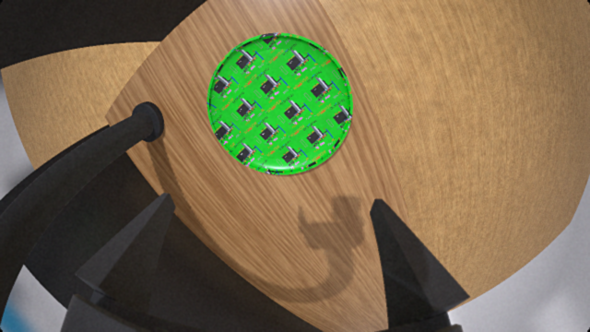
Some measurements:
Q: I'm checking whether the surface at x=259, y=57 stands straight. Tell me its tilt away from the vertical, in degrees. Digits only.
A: 89
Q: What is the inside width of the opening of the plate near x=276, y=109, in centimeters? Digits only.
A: 25
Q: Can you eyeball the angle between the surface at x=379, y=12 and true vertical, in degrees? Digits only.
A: 90
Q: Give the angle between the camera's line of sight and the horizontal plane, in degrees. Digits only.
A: 61
